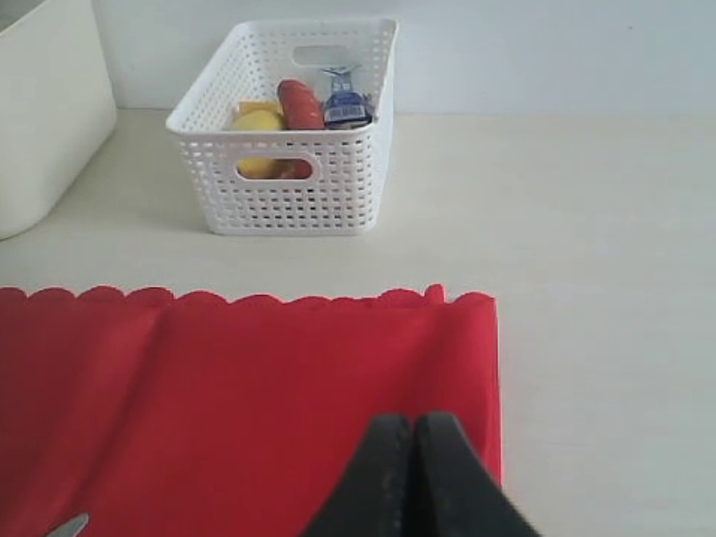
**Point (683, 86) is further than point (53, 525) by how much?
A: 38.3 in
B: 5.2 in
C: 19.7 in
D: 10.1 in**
D

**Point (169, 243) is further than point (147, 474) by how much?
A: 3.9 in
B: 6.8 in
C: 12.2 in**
B

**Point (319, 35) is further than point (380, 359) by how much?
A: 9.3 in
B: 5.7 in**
A

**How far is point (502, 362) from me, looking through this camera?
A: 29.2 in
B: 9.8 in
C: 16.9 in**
C

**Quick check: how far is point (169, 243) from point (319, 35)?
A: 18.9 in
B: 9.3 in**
B

